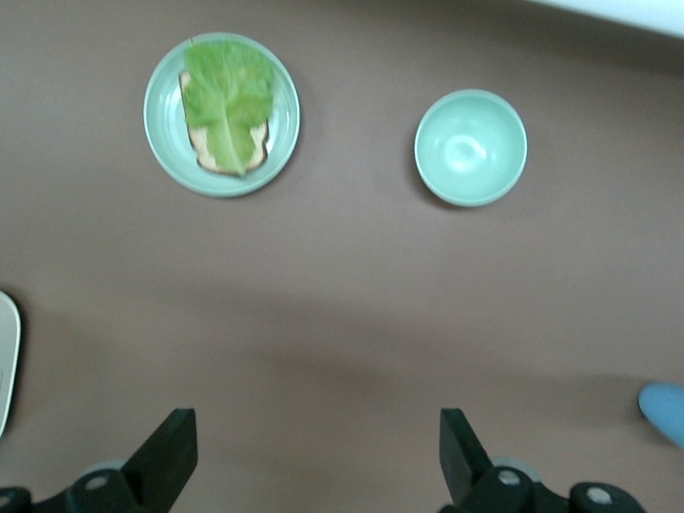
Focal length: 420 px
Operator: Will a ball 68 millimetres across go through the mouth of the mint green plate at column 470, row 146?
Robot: Yes
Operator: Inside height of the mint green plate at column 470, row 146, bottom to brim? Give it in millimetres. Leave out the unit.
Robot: 40
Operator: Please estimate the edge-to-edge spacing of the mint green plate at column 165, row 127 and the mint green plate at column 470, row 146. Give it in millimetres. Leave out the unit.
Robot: 147
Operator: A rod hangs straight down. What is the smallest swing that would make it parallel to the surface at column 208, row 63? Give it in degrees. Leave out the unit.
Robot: 80
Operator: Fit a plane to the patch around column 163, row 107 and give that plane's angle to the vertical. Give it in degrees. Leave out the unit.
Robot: 75
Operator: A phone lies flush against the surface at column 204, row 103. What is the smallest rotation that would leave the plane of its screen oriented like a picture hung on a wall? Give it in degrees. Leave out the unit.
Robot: 75
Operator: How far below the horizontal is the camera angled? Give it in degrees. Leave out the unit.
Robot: 85
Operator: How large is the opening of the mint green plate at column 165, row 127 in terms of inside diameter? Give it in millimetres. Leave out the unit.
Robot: 191
